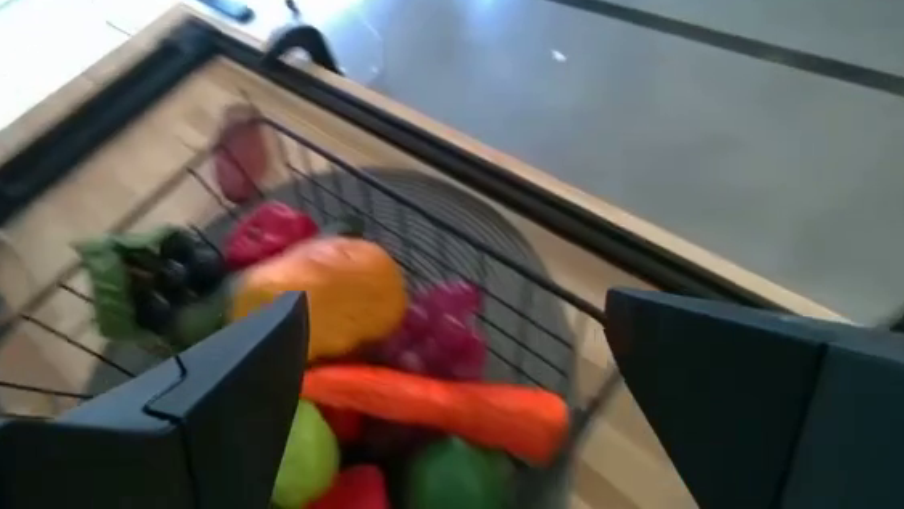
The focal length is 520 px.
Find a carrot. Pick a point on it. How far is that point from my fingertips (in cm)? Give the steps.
Where the fingertips would meet: at (461, 310), depth ~ 10.9 cm
Carrot: at (509, 418), depth ~ 25.6 cm
Ahead = object depth - fingertip depth = 25.6 - 10.9 = 14.7 cm
Right of the fingertips ~ 3.8 cm
Down from the fingertips ~ 7.8 cm
Straight-line distance = sqrt(ahead**2 + right**2 + down**2) = sqrt(14.7**2 + 3.8**2 + 7.8**2) = 17.1 cm
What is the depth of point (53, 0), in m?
2.630
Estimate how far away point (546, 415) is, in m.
0.261
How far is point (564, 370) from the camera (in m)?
0.337
